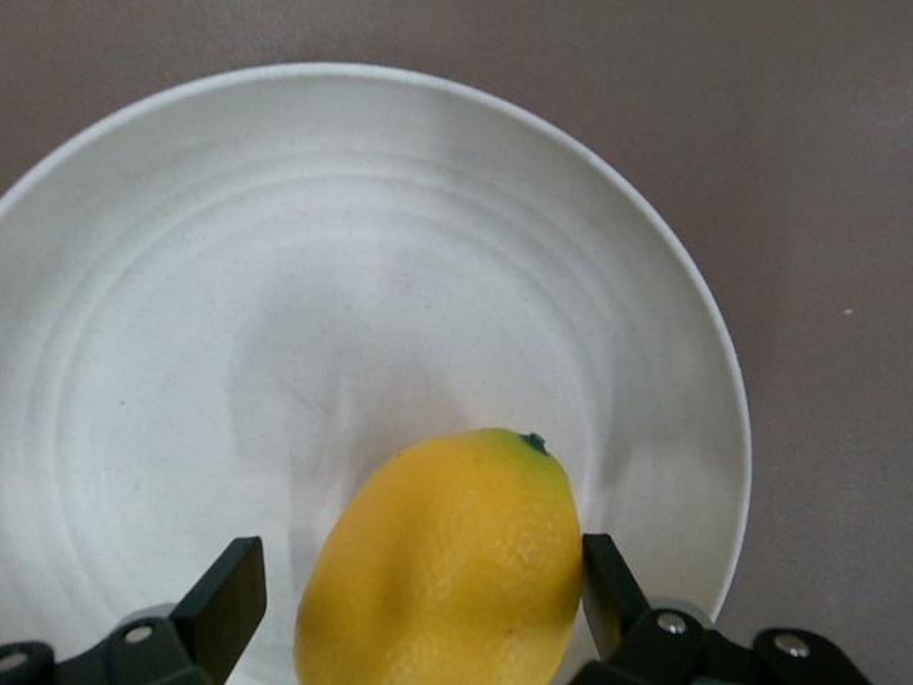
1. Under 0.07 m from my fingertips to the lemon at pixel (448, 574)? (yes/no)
yes
